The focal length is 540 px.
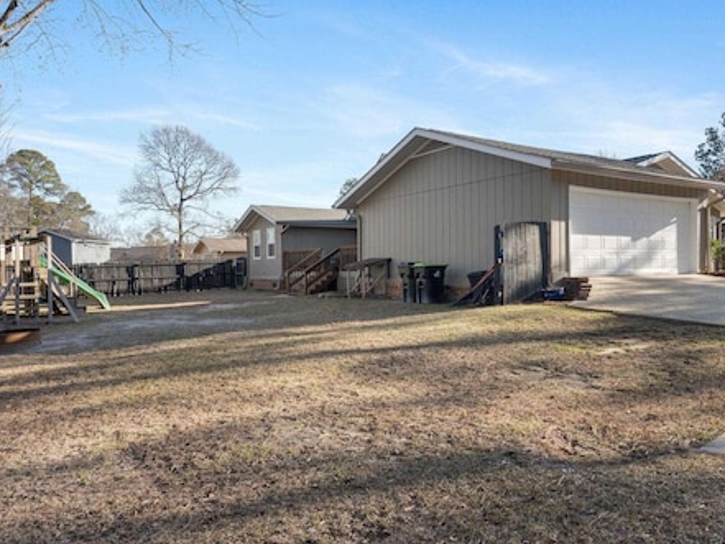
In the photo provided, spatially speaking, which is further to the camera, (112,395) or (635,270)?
(635,270)

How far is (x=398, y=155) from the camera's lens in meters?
14.6

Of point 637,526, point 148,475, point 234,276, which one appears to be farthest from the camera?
point 234,276

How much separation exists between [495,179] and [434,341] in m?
6.14

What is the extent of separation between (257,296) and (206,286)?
7305 mm

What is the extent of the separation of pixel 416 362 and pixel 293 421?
87.3 inches

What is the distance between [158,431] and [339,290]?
13.6m

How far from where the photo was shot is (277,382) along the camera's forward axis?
17.6 ft

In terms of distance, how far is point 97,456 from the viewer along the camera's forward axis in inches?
141

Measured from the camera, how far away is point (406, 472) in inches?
119

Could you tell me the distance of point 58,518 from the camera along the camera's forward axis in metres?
2.71

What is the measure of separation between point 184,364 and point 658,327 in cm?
605

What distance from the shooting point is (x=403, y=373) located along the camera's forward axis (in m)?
5.52

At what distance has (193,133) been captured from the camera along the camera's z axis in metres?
39.9

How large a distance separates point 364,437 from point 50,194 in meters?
50.1

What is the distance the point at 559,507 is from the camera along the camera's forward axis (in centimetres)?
250

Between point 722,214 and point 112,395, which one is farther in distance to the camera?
point 722,214

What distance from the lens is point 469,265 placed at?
41.4 feet

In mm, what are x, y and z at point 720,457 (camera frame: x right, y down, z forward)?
(2108, 1092, 3014)

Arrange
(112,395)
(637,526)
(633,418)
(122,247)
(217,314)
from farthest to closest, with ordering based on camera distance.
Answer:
(122,247), (217,314), (112,395), (633,418), (637,526)

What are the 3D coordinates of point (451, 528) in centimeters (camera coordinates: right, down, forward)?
(40, 114, 236)

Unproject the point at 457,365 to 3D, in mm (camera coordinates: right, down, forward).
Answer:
(1031, 1005, 5749)

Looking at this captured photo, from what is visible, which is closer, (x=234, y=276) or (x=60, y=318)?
(x=60, y=318)
